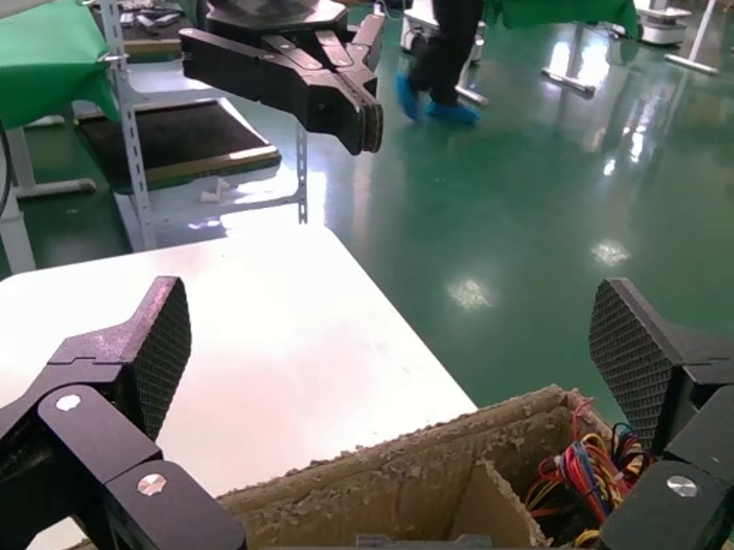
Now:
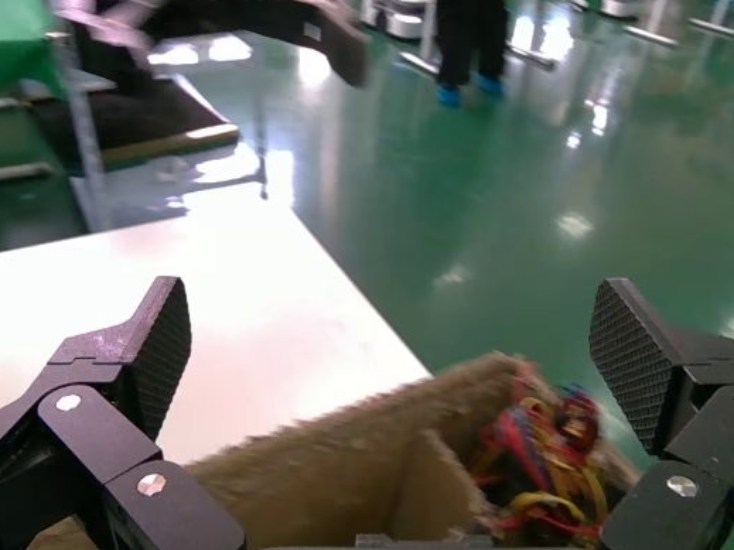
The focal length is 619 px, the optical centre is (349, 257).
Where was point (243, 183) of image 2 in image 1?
[283, 204]
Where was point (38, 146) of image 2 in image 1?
[85, 162]
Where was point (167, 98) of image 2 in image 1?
[211, 119]
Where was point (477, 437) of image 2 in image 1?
[535, 471]
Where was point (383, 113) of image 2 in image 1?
[419, 137]
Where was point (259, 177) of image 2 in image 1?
[299, 199]
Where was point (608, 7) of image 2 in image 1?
[648, 35]
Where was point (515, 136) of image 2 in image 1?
[551, 162]
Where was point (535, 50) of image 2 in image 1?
[572, 76]
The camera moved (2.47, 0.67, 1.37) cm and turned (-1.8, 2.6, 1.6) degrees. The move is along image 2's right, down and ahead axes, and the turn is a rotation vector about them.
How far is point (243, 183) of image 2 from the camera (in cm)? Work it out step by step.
Same point in image 1: (283, 204)
Lens distortion: small
With the camera's turn undone = (283, 204) rotated by (1.8, -2.6, -1.6) degrees = (252, 186)
Disparity in x = 252 - 243 = 9 px, too small to triangulate
Depth ≈ 183.9 cm
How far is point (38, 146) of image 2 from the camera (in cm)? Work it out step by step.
Same point in image 1: (85, 162)
Lens distortion: small
With the camera's turn undone = (85, 162) rotated by (1.8, -2.6, -1.6) degrees = (47, 148)
Disparity in x = 47 - 38 = 9 px, too small to triangulate
Depth ≈ 261.7 cm
